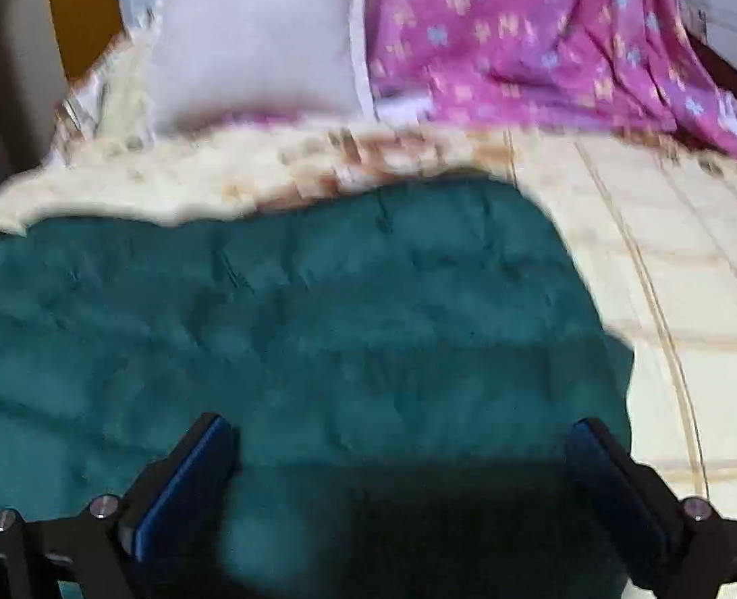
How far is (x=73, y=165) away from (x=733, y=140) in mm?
1213

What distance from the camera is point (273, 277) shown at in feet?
0.55

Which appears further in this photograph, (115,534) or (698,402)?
(698,402)

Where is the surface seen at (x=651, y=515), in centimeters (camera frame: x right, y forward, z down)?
(5.6, 6.0, 4.4)

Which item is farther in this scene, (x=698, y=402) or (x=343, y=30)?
(x=343, y=30)

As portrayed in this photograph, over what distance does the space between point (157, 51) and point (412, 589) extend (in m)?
0.81

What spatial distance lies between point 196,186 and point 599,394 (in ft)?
1.49

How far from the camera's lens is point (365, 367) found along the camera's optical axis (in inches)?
5.23

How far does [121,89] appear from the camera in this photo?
709 mm

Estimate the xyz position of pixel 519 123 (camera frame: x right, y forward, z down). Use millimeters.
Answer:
(242, 599, -288)

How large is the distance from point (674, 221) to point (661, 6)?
0.53 m

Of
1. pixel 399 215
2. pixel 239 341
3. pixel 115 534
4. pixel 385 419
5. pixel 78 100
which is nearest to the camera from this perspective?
pixel 115 534

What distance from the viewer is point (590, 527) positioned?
0.292 feet

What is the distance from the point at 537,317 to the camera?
0.14 metres

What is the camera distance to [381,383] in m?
0.13

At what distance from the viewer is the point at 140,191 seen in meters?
0.45

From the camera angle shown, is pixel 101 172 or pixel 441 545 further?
pixel 101 172

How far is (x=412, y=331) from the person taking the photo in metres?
0.14

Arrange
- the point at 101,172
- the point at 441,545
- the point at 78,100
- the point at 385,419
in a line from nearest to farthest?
the point at 441,545, the point at 385,419, the point at 101,172, the point at 78,100

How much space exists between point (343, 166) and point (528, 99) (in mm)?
445

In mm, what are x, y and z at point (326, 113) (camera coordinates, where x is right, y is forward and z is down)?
(-72, 631, -306)

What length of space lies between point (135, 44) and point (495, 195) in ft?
3.10

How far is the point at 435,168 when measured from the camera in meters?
0.41
